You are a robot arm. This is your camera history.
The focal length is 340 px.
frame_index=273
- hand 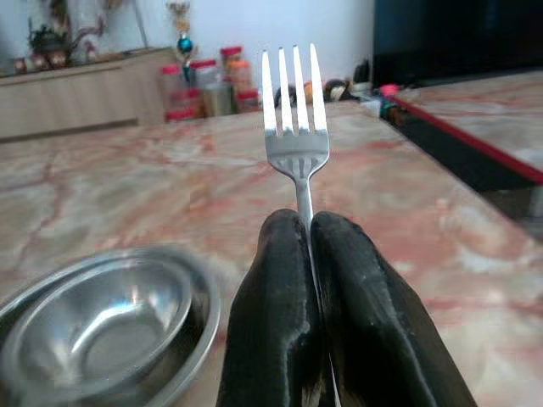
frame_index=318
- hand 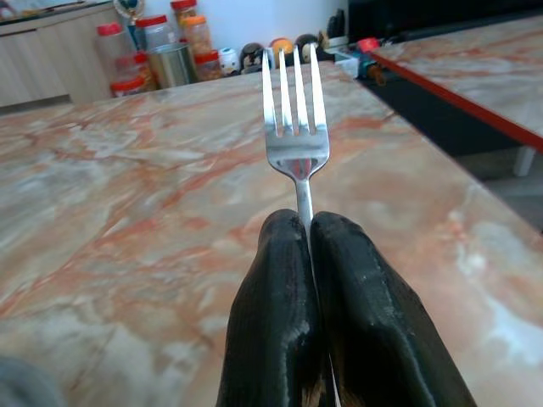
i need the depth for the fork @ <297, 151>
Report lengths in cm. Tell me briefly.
The camera is separated from the fork @ <297, 151> by 12.5 centimetres.

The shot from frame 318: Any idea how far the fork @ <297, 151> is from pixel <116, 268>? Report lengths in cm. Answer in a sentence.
The segment joining the fork @ <297, 151> and pixel <116, 268> has a length of 17.6 centimetres.

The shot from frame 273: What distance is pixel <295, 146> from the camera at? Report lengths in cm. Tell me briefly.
In camera coordinates, pixel <295, 146> has a depth of 12.3 centimetres.

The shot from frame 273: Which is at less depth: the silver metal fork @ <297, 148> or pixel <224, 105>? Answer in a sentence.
Comparing how far the silver metal fork @ <297, 148> and pixel <224, 105> are from the camera, the nearer is the silver metal fork @ <297, 148>.

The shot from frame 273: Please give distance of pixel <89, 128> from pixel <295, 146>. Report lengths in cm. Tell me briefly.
Between pixel <89, 128> and pixel <295, 146>, the distance is 84.2 centimetres.

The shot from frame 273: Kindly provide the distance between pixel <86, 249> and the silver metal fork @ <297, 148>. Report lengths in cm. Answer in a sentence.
The Euclidean distance from pixel <86, 249> to the silver metal fork @ <297, 148> measures 28.7 centimetres.

